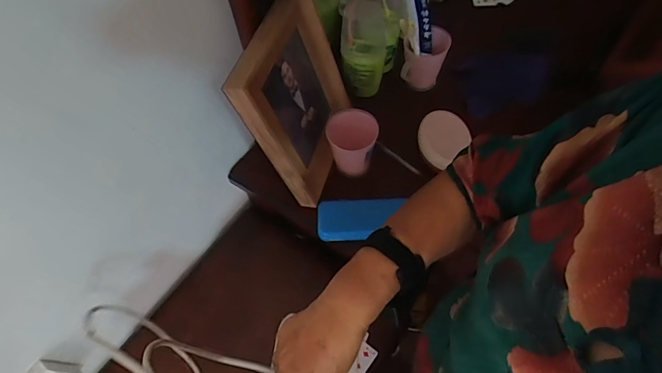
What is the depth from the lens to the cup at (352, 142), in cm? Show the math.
Edge pixels: (352, 108), (352, 176)
True span parallel to the image plane ≈ 12.9 cm
Apparent span = 176 - 108 = 68 px
Focal length ≈ 410 px
Distance = focal length × true span / apparent span = 410 × 12.9 / 68 = 77.8 cm
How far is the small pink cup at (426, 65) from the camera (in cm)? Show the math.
Edge pixels: (436, 25), (410, 87)
True span parallel to the image plane ≈ 14.1 cm
Apparent span = √((436 - 410)² + (87 - 25)²) = 67 px
Distance = focal length × true span / apparent span = 410 × 14.1 / 67 = 86.3 cm
